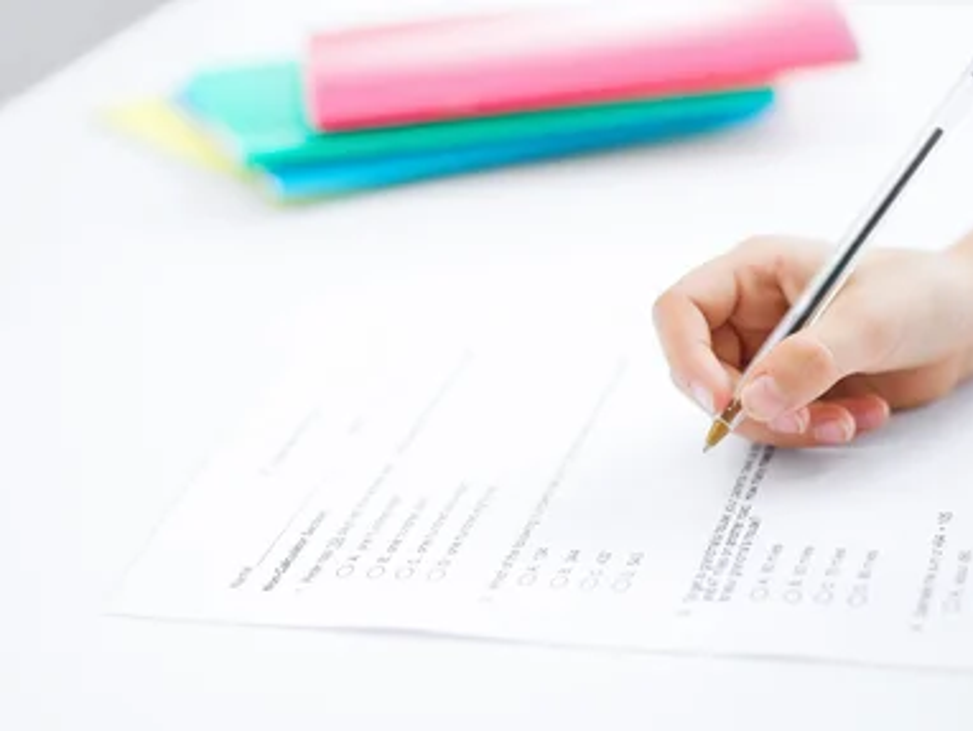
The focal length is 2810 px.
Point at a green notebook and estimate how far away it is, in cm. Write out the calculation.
Pixel: (291, 141)
Endpoints: (194, 115), (770, 95)
Size in pixels = √((770 − 194)² + (115 − 95)²) = 576 px
Physical size ≈ 18.0 cm
Depth = focal length × physical size ÷ size in pixels = 2810 × 18.0 ÷ 576 = 87.8 cm
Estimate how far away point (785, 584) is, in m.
0.620
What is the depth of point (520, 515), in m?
0.654
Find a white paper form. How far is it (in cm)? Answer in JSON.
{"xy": [727, 523], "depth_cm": 64.6}
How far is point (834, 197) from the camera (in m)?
0.825
